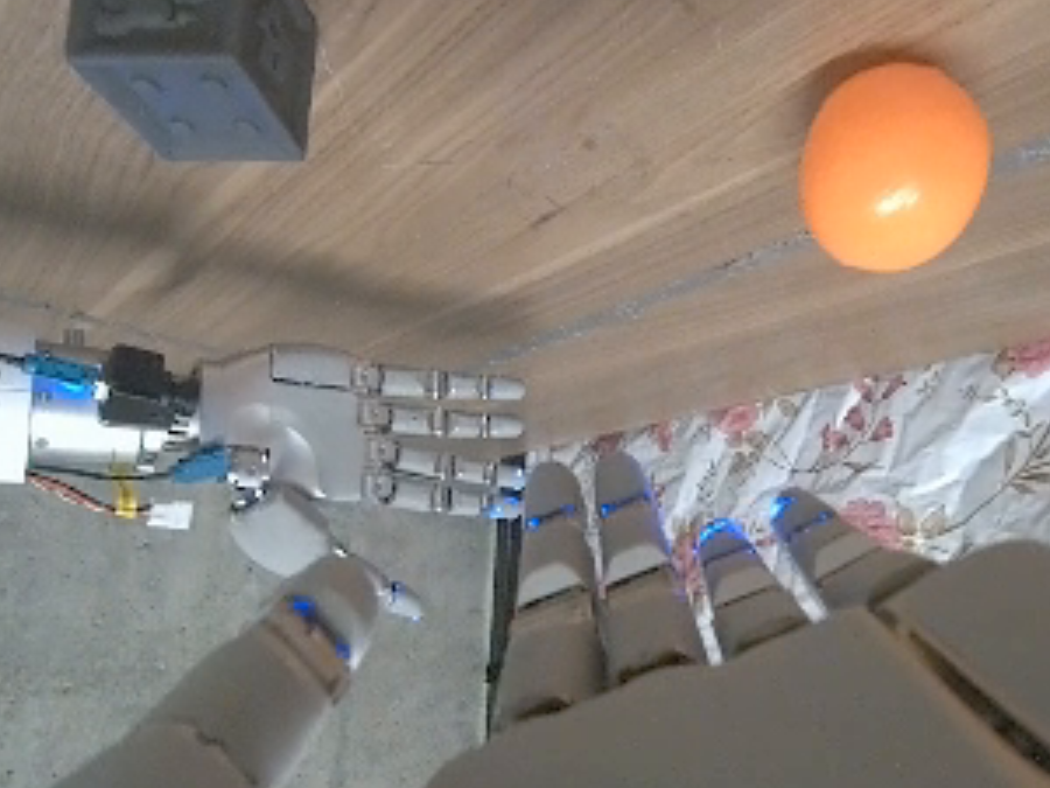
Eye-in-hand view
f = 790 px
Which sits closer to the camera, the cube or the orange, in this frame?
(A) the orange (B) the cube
(B) the cube
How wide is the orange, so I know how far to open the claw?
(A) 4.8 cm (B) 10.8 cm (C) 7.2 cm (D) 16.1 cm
(C) 7.2 cm
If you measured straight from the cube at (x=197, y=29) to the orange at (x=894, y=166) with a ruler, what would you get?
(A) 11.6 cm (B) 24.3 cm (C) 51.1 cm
(B) 24.3 cm
